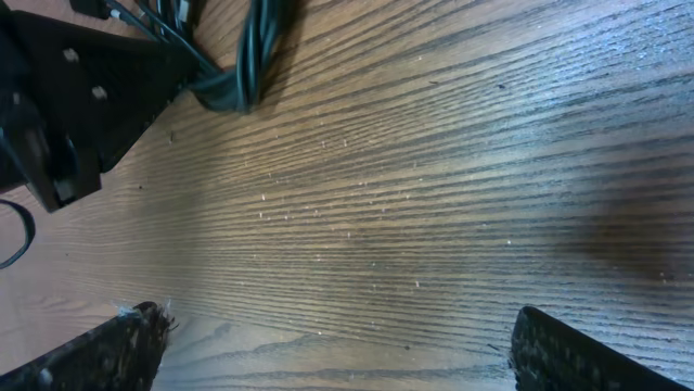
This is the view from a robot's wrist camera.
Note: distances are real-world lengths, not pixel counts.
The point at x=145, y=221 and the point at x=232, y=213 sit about 4.6 in from each other.
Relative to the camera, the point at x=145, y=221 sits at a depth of 11.3 in.
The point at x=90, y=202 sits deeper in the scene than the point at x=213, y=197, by 4.9 in.
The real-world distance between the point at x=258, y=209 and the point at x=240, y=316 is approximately 3.1 in.
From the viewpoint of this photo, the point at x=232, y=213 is 8.6 in away.
